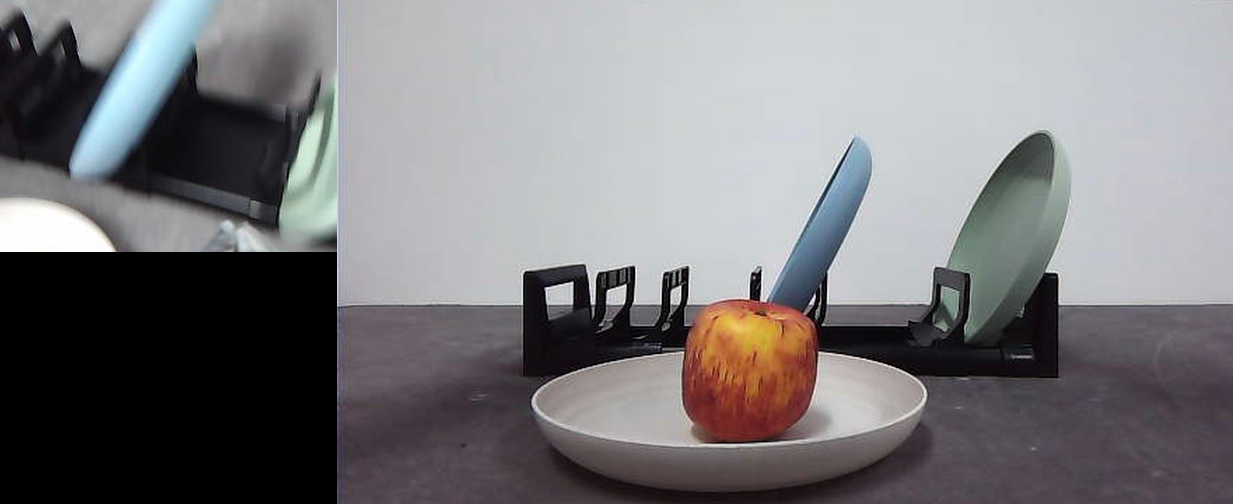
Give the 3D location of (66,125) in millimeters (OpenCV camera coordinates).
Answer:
(-94, 0, 510)

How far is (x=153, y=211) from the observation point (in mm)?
442

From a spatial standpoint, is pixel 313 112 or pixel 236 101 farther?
pixel 236 101

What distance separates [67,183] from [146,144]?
100mm

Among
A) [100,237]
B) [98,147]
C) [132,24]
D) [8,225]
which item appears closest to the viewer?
[98,147]

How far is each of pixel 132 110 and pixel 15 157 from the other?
0.674ft

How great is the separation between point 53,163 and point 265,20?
27.4 centimetres

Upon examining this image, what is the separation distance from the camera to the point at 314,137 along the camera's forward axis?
0.44m

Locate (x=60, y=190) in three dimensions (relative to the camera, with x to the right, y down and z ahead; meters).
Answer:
(-0.092, 0.055, 0.471)

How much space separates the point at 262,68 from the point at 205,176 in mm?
145

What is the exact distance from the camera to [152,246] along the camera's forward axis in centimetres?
42.2

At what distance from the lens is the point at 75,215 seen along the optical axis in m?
0.42

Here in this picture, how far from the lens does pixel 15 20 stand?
515 mm

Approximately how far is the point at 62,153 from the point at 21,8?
0.823ft

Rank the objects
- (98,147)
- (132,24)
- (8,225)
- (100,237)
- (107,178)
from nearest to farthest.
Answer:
(98,147)
(100,237)
(8,225)
(107,178)
(132,24)

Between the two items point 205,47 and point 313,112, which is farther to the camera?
point 205,47

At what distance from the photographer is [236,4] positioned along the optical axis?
1.984 ft

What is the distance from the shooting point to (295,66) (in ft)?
1.73

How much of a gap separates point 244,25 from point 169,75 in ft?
0.89

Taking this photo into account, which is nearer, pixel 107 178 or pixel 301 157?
pixel 301 157

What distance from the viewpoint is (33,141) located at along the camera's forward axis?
0.49 meters

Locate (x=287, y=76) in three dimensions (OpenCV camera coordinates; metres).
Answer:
(0.117, -0.049, 0.520)

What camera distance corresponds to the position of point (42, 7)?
2.117 ft
